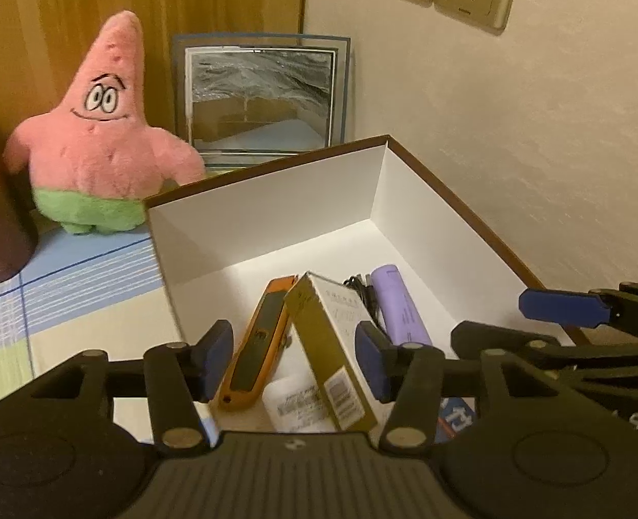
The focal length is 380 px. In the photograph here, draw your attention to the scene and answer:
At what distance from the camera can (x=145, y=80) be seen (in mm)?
401

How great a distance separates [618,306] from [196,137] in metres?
0.472

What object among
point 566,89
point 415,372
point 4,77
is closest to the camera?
point 415,372

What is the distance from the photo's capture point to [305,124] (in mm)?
462

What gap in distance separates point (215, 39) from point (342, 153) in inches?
8.80

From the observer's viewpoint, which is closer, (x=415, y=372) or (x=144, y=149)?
(x=415, y=372)

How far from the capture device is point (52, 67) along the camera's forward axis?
0.313 metres

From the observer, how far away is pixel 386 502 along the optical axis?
48 millimetres

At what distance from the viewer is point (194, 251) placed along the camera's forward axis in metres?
0.347

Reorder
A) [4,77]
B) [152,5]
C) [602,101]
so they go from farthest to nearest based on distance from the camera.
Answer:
[152,5] > [4,77] > [602,101]

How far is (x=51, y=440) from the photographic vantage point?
5.0cm

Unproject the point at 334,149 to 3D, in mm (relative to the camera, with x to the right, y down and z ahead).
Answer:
(15, -102, 345)

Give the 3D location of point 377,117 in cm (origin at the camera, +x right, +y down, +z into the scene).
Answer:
(7.6, -17.9, 45.7)

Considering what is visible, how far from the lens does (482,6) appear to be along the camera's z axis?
265 millimetres

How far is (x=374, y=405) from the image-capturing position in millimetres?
230

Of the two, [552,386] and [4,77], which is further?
[4,77]

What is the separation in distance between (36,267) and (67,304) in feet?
0.256

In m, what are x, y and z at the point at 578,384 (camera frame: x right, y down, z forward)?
(0.087, 0.043, 0.100)

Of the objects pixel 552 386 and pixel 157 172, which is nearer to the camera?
pixel 552 386

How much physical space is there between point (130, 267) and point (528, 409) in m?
0.396

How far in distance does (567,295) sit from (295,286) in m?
0.211

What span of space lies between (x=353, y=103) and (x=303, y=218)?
7.98 inches

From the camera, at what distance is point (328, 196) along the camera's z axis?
38.6cm
